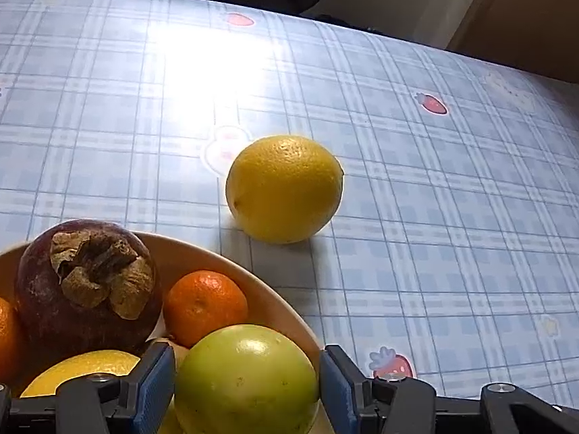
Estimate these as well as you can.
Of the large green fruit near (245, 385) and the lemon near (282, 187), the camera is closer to the large green fruit.
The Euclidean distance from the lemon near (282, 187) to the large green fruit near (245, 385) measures 120 mm.
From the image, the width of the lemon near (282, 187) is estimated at 59 mm.
